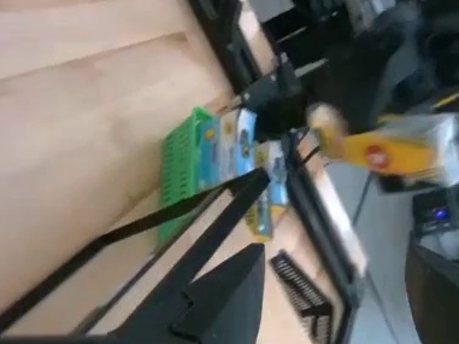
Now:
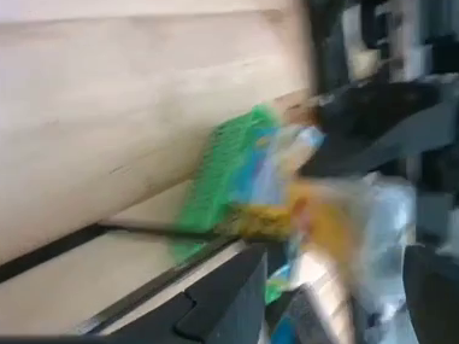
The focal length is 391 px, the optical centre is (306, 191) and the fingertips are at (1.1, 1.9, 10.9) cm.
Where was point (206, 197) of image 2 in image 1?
[181, 191]
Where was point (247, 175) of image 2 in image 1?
[208, 163]
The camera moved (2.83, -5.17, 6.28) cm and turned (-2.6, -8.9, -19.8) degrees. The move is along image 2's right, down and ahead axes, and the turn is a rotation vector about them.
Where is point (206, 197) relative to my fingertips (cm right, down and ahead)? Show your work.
In image 1: (181, 191)
Lens distortion: small
Corrected for the turn = (181, 191) rotated by (2.6, 8.9, 19.8) degrees = (254, 143)
Parallax in y = 143 - 197 = -54 px
Pixels from centre = 143 - 191 = -48 px
Depth = (focal length · move down - pixels from centre · move ahead) / parallax = (391 · (-5.17) - (-48) · 6.28) / (-54) = (-2021.47 - (-301.44)) / (-54) = -1720.03 / (-54) = 31.9 cm
Right of the camera = (x - centre x) · depth / focal length = (206 - 306) · 31.9 / 391 = -8.2 cm
Down from the camera = (y - centre y) · depth / focal length = (197 - 191) · 31.9 / 391 = 0.5 cm
From the fingertips = (right, down, depth) - fingertips = (-8.2, 0.5, 31.9) - (1.1, 1.9, 10.9) = (-9.3, -1.4, 21.0) cm
Is that point where the fingertips would close? no
